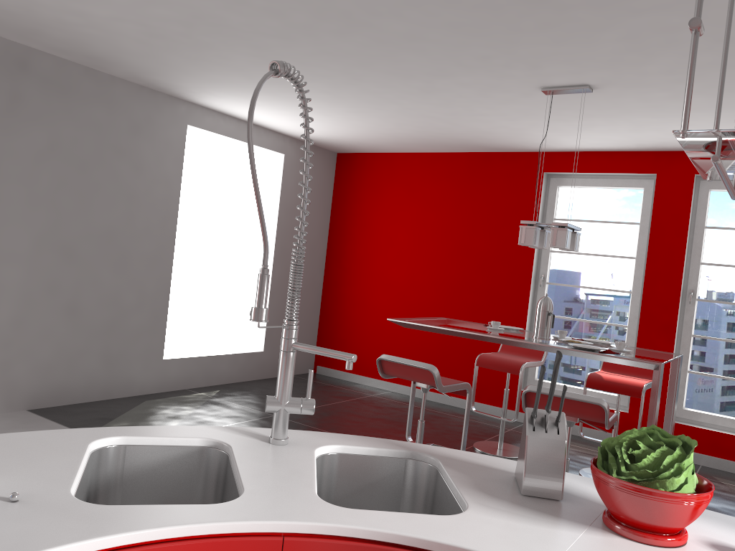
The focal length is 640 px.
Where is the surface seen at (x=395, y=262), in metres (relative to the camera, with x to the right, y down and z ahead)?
(0.30, -0.14, 6.96)

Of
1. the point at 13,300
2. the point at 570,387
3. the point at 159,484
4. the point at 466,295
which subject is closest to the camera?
the point at 159,484

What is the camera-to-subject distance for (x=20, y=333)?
4.60 meters

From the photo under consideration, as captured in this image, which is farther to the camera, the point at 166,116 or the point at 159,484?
the point at 166,116

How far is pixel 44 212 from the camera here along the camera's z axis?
465cm

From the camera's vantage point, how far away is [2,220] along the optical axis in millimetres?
4416

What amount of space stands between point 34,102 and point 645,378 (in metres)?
4.80

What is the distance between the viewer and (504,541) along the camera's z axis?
1.15m

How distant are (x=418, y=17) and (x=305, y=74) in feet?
4.56

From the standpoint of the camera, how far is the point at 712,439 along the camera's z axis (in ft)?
17.1

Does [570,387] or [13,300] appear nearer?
[13,300]

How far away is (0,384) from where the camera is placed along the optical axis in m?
4.52

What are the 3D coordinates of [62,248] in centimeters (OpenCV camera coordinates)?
(-230, -20, 480)

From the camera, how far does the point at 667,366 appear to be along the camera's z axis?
5.42 metres

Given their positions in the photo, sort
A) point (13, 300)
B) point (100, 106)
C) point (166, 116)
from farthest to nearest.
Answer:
point (166, 116) → point (100, 106) → point (13, 300)

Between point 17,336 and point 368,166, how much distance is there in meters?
4.01

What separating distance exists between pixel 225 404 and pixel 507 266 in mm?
2959

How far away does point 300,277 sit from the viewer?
62.4 inches

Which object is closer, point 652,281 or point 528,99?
point 528,99

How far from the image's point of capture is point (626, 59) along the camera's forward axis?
11.3 feet

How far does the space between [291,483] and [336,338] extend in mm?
6034

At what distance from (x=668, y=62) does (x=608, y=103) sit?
0.87 meters

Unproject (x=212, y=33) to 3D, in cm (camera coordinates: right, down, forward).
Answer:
(-91, -143, 375)
